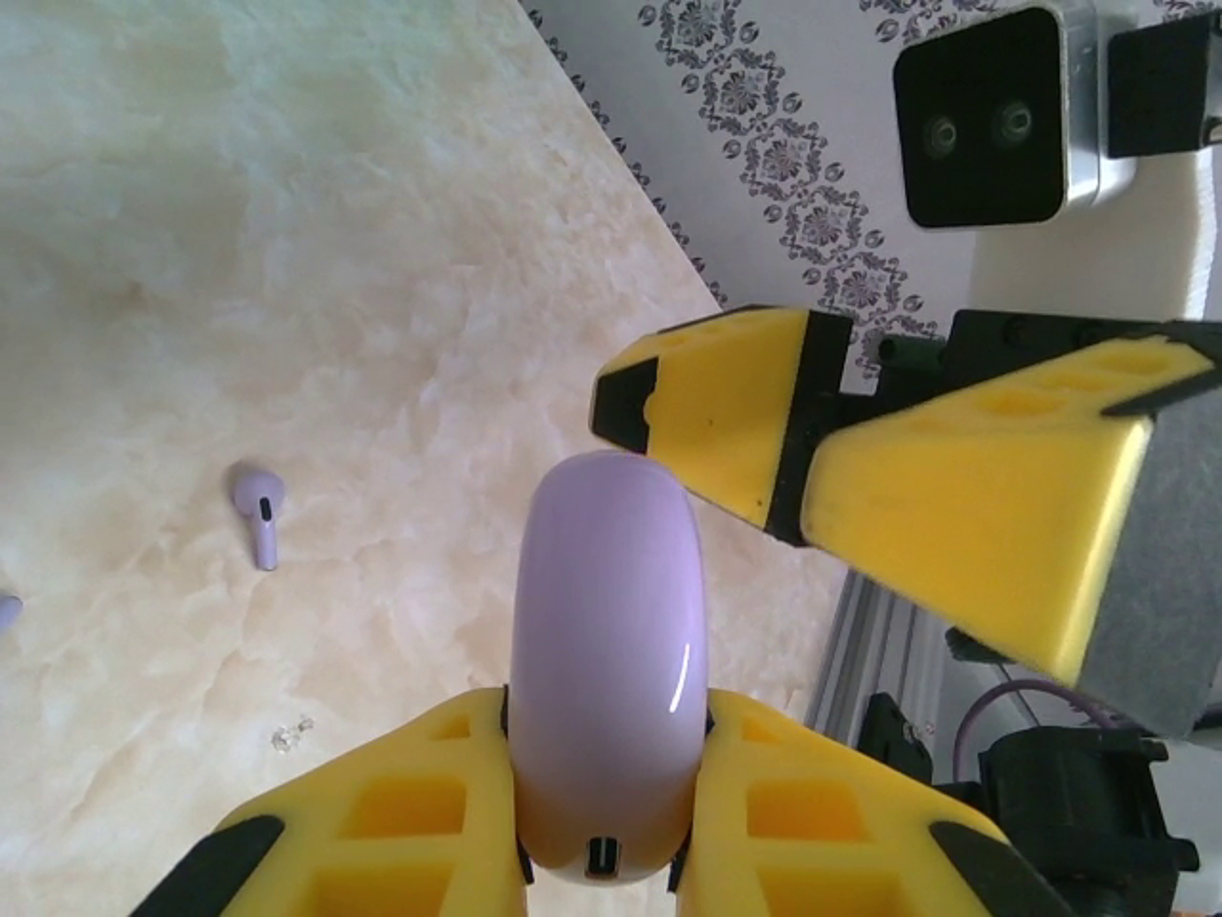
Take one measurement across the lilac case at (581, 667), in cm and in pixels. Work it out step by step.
Actual size: about 2.0 cm
Edges: (510, 667), (707, 667)
Apparent size = 707 - 510 = 197 px
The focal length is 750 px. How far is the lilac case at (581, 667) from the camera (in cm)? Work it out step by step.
Distance from the camera = focal length * actual size / apparent size = 750 * 2.0 / 197 = 7.6 cm
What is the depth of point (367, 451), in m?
0.293
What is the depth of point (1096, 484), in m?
0.090
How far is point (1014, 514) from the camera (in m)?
0.094
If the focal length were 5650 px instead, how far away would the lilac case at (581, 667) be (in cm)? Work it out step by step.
Distance from the camera = focal length * actual size / apparent size = 5650 * 2.0 / 197 = 57.4 cm
